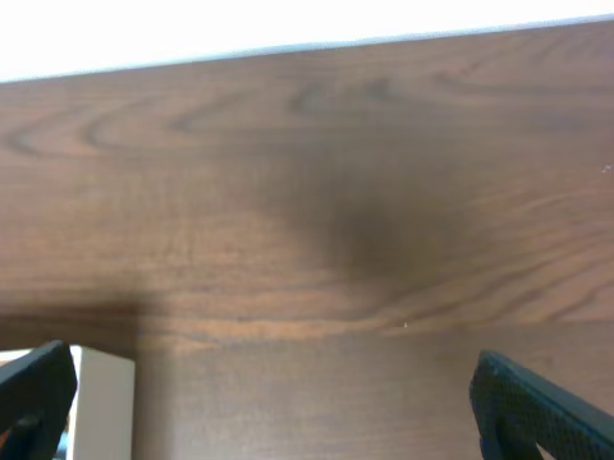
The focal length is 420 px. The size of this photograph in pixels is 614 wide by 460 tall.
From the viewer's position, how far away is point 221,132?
451 mm

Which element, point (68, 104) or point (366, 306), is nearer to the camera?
point (366, 306)

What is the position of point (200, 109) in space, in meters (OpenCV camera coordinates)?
(-0.122, -0.138, 0.463)

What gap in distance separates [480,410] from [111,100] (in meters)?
0.50

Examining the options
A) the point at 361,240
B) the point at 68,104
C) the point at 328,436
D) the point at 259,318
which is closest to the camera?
the point at 328,436

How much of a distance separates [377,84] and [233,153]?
18.3 centimetres

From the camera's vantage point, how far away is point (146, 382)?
1.139 ft

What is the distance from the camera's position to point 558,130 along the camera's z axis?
454 mm

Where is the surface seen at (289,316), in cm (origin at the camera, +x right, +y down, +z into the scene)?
(-1.6, 7.7, 37.2)

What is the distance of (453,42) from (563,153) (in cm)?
17.8

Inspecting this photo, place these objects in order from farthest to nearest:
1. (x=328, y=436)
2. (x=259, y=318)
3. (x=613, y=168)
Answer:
(x=613, y=168) → (x=259, y=318) → (x=328, y=436)

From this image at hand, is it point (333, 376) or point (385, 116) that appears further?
point (385, 116)

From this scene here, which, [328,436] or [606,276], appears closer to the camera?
[328,436]

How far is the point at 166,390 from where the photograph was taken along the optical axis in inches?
13.59

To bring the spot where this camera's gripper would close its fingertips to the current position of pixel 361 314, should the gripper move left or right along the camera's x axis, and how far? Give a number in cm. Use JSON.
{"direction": "right", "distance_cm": 5.6}

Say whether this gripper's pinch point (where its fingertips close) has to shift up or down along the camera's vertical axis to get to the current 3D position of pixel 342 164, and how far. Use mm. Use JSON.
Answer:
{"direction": "up", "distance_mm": 103}

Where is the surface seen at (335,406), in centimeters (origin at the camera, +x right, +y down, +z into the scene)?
(2.3, 14.5, 34.4)

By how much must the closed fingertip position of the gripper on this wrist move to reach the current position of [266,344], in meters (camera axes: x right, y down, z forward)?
(-0.027, 0.066, 0.268)

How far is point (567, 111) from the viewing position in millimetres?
464

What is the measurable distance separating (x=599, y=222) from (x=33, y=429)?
0.47 meters

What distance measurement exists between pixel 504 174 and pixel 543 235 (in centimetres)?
7.0

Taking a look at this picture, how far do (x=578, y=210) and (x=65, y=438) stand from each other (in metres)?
0.47

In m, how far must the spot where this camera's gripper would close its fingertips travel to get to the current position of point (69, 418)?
0.22

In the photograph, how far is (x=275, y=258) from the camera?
15.52 inches

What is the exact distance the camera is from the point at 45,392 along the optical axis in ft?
0.26

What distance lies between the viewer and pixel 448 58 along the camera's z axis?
0.49 metres

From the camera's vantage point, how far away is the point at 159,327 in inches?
14.41
